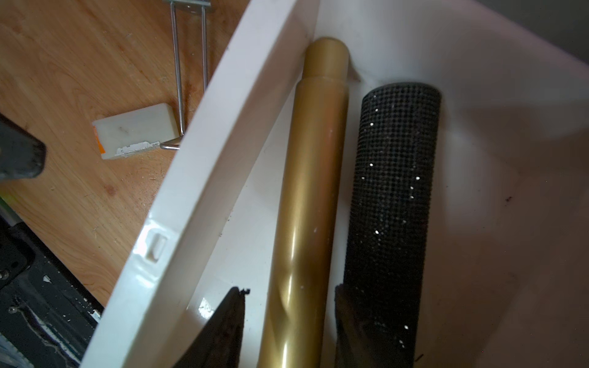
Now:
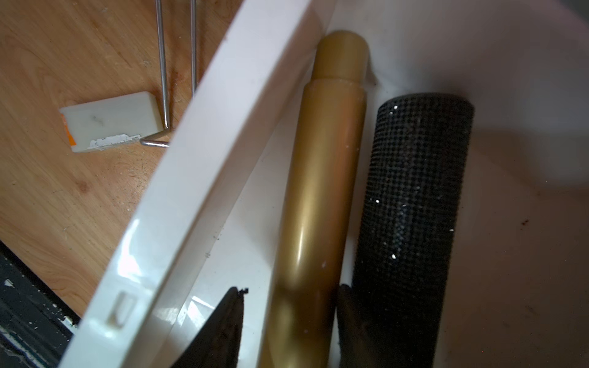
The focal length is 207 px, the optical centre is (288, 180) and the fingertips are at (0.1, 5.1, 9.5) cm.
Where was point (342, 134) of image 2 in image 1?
[327, 121]
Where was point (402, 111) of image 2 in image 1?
[379, 99]
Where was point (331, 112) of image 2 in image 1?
[318, 106]
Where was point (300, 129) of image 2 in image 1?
[294, 121]
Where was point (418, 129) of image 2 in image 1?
[392, 114]
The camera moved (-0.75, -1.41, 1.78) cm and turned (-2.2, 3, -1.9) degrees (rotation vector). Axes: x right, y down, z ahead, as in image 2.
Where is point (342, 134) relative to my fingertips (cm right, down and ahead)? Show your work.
Match in image 1: (327, 121)
Lens distortion: small
Without the rotation = (327, 121) rotated by (2.2, -3, 1.9) degrees = (318, 114)
Shift in x = 318 - 342 = -24 px
Pixels from centre = 318 - 288 = 30 px
Depth = (focal length * move right - pixels from centre * move ahead) / shift = (207 * (-0.75) - 30 * 1.78) / (-24) = (-155.25 - 53.4) / (-24) = -208.65 / (-24) = 8.7 cm
Right of the camera = (x - centre x) * depth / focal length = (342 - 288) * 8.7 / 207 = 2.3 cm
Down from the camera = (y - centre y) * depth / focal length = (134 - 180) * 8.7 / 207 = -1.9 cm
Offset = (right, down, depth) - fingertips = (2.3, -1.9, 8.7) - (0.1, 5.1, 9.5) = (2.2, -7.0, -0.8) cm
Would the fingertips close on that exact spot? no
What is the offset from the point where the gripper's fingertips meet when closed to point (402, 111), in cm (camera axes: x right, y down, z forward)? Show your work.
Match in image 1: (379, 99)
Lens distortion: small
Without the rotation = (379, 99) rotated by (2.2, -3, 1.9) degrees = (370, 94)
Shift in x = 370 - 402 = -32 px
Pixels from centre = 370 - 288 = 82 px
Depth = (focal length * move right - pixels from centre * move ahead) / shift = (207 * (-0.75) - 82 * 1.78) / (-32) = (-155.25 - 145.96) / (-32) = -301.21 / (-32) = 9.4 cm
Right of the camera = (x - centre x) * depth / focal length = (402 - 288) * 9.4 / 207 = 5.2 cm
Down from the camera = (y - centre y) * depth / focal length = (111 - 180) * 9.4 / 207 = -3.1 cm
Offset = (right, down, depth) - fingertips = (5.2, -3.1, 9.4) - (0.1, 5.1, 9.5) = (5.1, -8.2, -0.1) cm
Would the fingertips close on that exact spot? no
